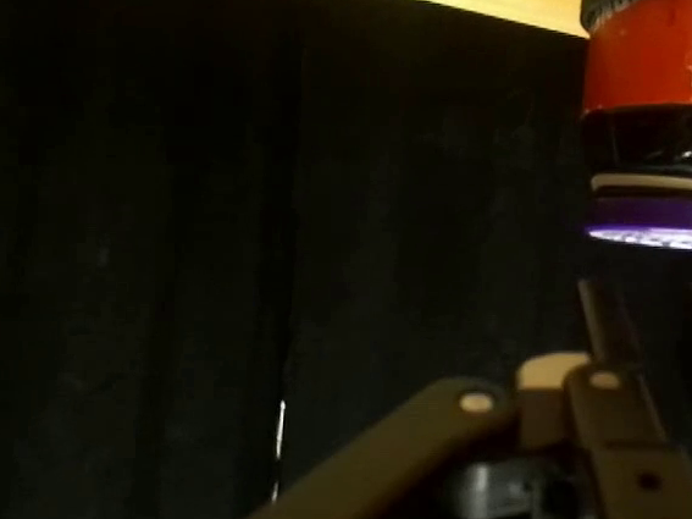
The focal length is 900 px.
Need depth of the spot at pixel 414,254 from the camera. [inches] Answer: 29.8 in
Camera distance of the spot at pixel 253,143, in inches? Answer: 28.6 in
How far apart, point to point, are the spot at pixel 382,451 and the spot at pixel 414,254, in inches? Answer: 25.6 in
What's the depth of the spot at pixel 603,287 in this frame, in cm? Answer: 15.7 cm
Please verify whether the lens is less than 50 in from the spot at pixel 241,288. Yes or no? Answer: yes
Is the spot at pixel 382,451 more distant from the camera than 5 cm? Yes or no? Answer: yes
